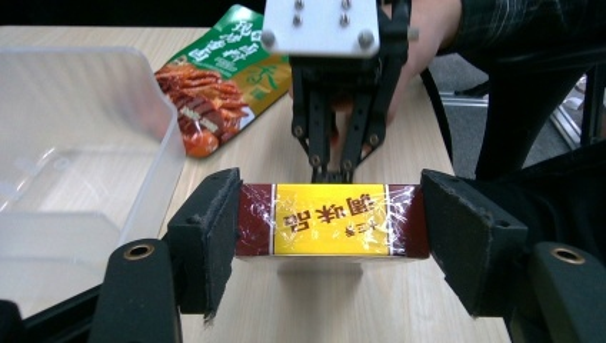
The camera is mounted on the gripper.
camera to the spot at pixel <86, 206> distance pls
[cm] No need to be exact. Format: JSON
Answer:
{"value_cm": 24}
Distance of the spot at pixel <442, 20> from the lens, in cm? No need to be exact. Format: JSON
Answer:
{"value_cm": 23}
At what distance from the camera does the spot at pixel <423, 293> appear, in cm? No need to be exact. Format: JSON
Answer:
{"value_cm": 20}
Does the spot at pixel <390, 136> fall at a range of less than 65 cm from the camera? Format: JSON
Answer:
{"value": true}
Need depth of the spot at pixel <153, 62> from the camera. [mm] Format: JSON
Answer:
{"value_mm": 385}
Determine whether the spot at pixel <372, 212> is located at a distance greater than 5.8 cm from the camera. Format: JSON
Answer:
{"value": true}
